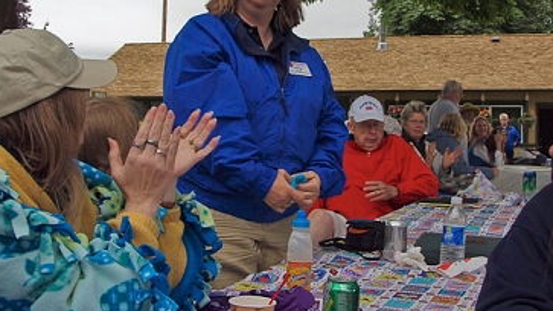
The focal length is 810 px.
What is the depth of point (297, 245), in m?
2.729
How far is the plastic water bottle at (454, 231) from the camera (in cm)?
346.9
